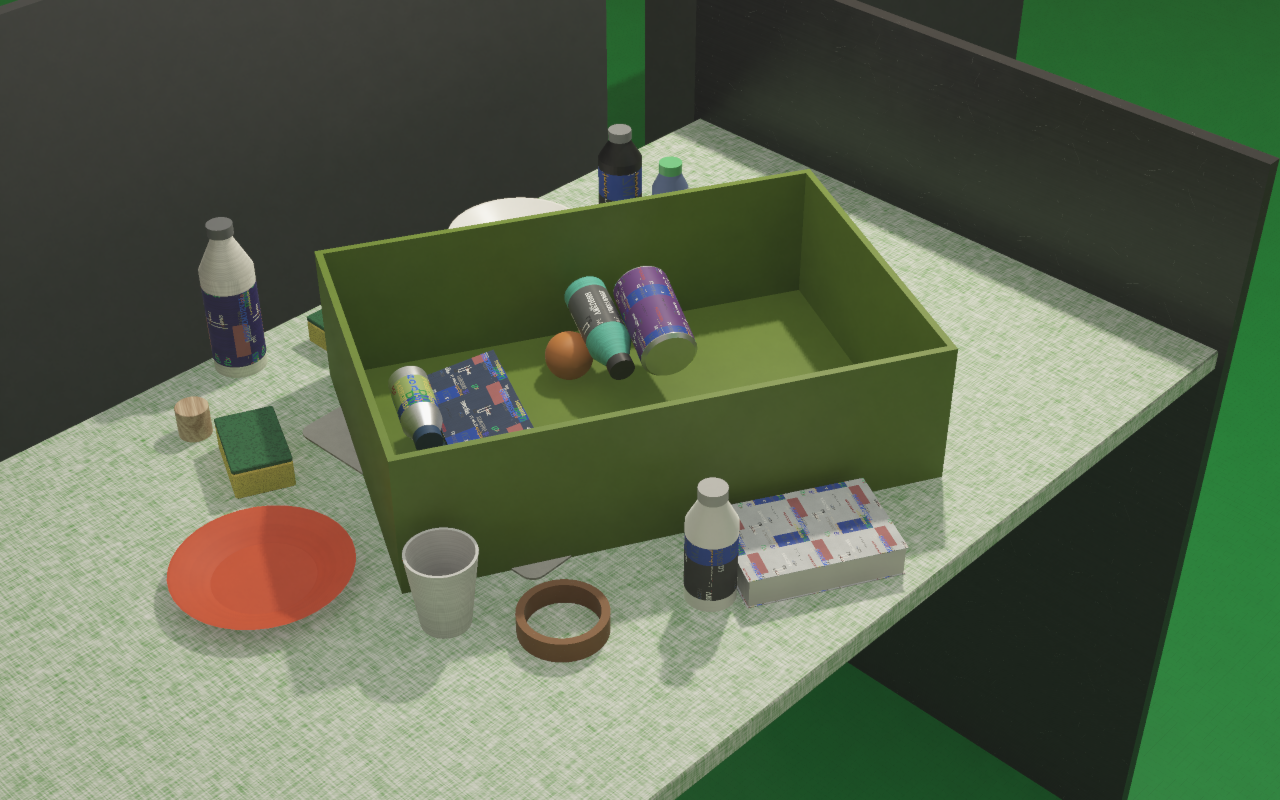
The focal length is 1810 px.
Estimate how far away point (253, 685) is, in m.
1.719
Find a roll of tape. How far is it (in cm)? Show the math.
Position in the image: (563, 645)
Endpoints: (516, 621), (610, 621)
Span in pixels = 610 - 516 = 94 px
Physical span: about 9.1 cm
Depth = focal length * physical span / span in pixels = 1810 * 9.1 / 94 = 175.2 cm
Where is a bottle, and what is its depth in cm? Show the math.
Position in the image: (231, 303)
Endpoints: (203, 301), (257, 292)
Span in pixels = sqrt((257 - 203)^2 + (301 - 292)^2) = 55 px
Physical span: about 6.2 cm
Depth = focal length * physical span / span in pixels = 1810 * 6.2 / 55 = 204.0 cm
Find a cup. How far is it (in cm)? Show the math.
Position in the image: (442, 579)
Endpoints: (440, 528), (440, 638)
Span in pixels = 638 - 528 = 110 px
Physical span: about 10.7 cm
Depth = focal length * physical span / span in pixels = 1810 * 10.7 / 110 = 176.1 cm
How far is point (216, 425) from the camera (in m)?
1.982
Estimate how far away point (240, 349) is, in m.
2.100
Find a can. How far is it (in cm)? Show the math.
Position in the image: (655, 321)
Endpoints: (632, 270), (676, 371)
Span in pixels = sqrt((676 - 632)^2 + (371 - 270)^2) = 110 px
Physical span: about 13.1 cm
Depth = focal length * physical span / span in pixels = 1810 * 13.1 / 110 = 215.6 cm
